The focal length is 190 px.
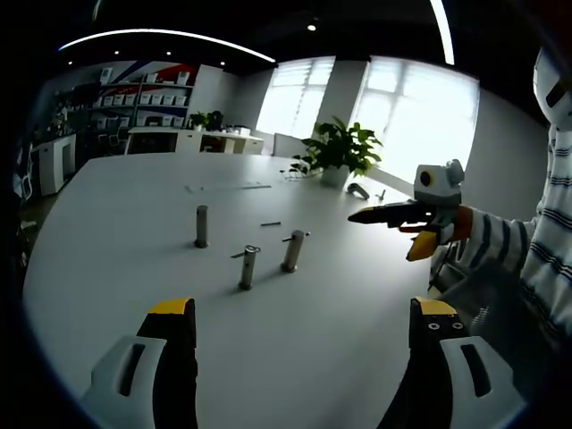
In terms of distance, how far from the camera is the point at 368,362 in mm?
163

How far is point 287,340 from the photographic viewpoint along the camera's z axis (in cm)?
17.6

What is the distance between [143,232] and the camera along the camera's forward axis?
9.63 inches

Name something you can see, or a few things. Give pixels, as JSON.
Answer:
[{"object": "striped sleeve", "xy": [500, 251]}]

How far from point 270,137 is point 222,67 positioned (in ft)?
9.989

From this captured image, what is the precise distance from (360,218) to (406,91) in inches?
108.85

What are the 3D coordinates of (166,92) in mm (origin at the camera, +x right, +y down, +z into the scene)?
(-3399, -3219, 3115)

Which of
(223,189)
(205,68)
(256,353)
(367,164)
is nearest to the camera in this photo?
(256,353)

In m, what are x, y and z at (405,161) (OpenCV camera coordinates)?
(1.398, -0.751, 2.136)

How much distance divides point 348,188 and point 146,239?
90.0 centimetres

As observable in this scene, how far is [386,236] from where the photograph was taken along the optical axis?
536 millimetres

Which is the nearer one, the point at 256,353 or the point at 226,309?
the point at 256,353

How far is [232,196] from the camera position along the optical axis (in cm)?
49.1

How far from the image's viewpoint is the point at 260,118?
4.004m

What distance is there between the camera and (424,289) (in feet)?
1.057

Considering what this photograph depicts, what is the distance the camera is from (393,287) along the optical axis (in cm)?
31.1

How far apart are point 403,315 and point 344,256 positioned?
0.169m

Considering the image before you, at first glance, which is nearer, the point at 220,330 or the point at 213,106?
the point at 220,330
